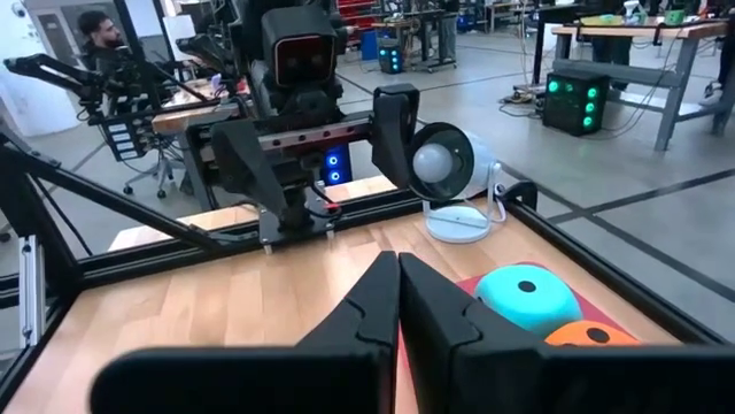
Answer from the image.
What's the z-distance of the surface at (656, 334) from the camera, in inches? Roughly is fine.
16

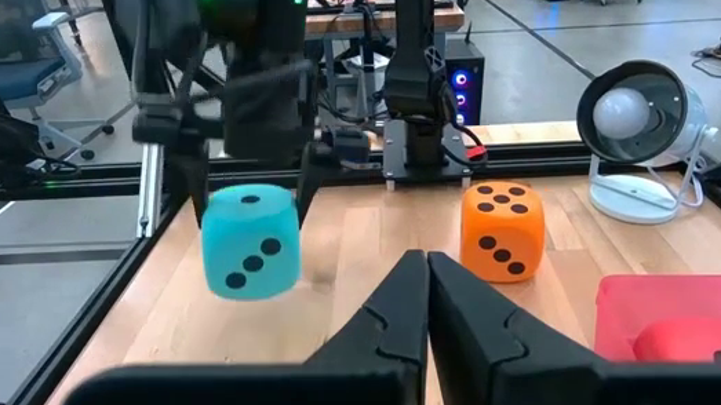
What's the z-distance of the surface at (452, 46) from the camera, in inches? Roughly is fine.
103

